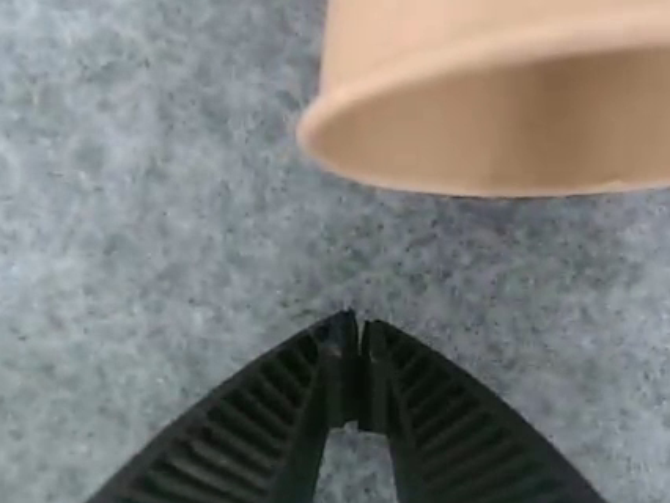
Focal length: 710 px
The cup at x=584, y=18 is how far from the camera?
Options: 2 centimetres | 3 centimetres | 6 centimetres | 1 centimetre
6 centimetres
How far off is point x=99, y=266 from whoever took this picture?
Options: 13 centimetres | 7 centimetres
13 centimetres
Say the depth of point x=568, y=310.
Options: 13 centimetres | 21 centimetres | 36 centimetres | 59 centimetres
13 centimetres
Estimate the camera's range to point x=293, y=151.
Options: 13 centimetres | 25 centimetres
13 centimetres
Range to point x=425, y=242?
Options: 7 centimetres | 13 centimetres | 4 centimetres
13 centimetres
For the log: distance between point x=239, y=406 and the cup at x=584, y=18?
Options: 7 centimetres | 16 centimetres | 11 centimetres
7 centimetres
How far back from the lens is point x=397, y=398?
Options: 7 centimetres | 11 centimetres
11 centimetres
